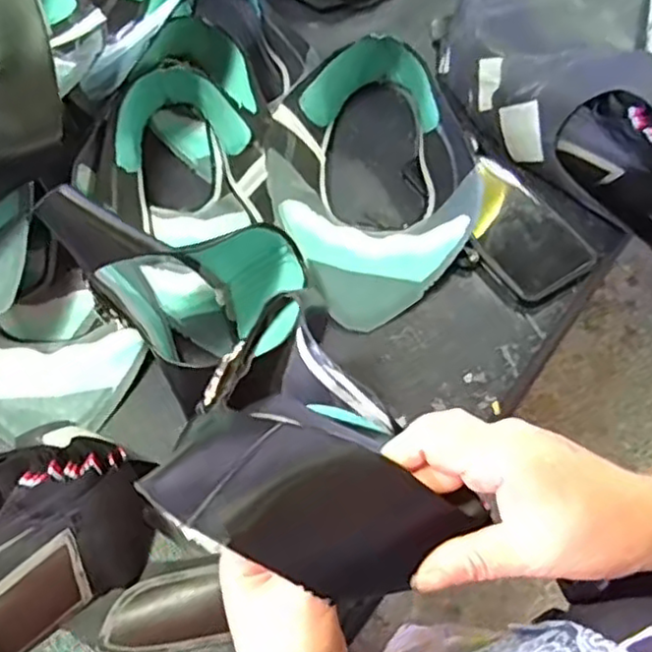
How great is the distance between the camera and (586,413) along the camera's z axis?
51.35 inches

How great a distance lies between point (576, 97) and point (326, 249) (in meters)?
0.243

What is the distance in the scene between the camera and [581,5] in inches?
28.37

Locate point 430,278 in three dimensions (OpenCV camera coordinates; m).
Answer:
(0.080, -0.036, 0.543)

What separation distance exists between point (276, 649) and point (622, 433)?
115.5cm

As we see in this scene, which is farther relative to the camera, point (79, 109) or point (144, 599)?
point (79, 109)

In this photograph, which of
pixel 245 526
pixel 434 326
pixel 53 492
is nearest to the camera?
pixel 245 526

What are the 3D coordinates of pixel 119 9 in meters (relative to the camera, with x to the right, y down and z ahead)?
(-0.198, -0.303, 0.657)

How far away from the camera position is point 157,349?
46.4 centimetres

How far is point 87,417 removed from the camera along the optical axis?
47.5 centimetres

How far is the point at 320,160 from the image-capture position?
0.589 meters

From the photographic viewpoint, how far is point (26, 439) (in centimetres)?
45.7

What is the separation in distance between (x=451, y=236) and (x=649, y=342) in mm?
995

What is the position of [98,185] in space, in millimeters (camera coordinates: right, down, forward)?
(-176, -109, 525)

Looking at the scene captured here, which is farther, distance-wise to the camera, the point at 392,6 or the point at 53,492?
the point at 392,6

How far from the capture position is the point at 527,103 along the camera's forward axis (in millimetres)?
582

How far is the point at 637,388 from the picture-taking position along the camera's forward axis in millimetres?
1334

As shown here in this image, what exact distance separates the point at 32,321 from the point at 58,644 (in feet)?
0.764

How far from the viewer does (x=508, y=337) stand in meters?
0.539

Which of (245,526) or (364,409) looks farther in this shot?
(364,409)

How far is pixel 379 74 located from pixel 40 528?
1.581 feet

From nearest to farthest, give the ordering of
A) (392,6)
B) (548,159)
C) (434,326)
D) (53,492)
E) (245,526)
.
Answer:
(245,526) < (53,492) < (434,326) < (548,159) < (392,6)

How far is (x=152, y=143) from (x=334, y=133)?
163 millimetres
